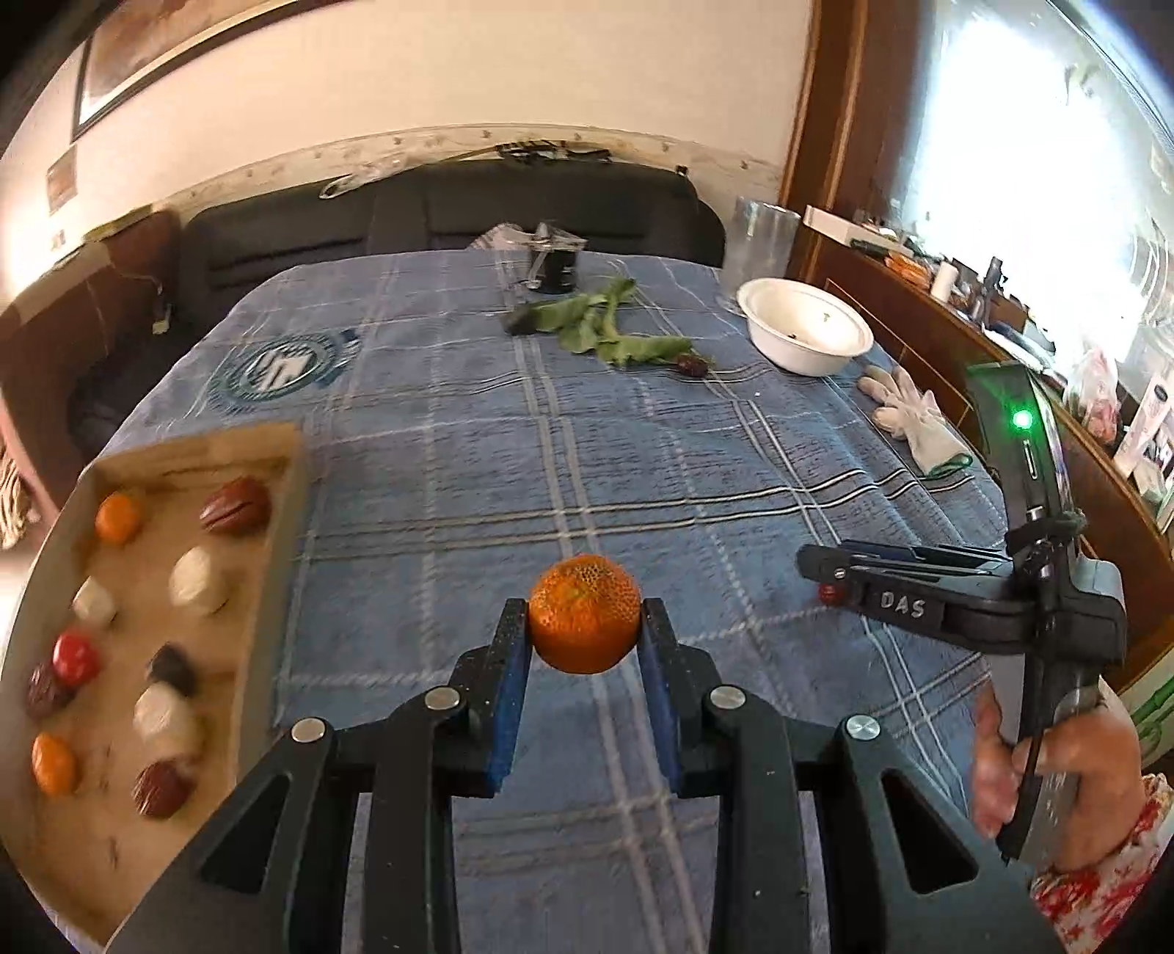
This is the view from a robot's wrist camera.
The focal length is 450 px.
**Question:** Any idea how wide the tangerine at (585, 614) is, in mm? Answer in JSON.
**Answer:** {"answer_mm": 28}

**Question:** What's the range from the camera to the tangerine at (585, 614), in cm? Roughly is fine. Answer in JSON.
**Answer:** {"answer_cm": 11}

